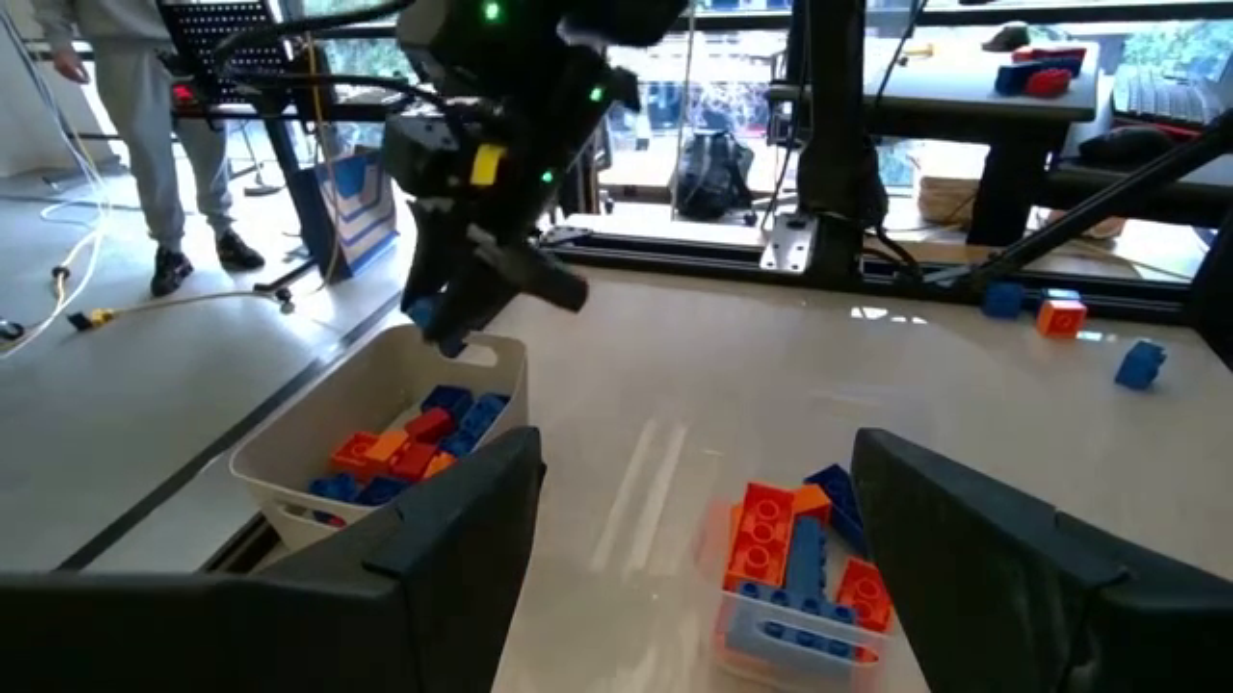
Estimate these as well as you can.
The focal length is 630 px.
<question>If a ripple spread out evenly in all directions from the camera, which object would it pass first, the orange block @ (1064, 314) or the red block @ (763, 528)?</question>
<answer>the red block</answer>
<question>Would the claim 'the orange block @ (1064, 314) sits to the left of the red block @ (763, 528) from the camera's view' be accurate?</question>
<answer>no</answer>
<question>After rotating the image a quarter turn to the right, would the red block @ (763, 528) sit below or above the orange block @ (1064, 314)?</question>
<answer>above</answer>
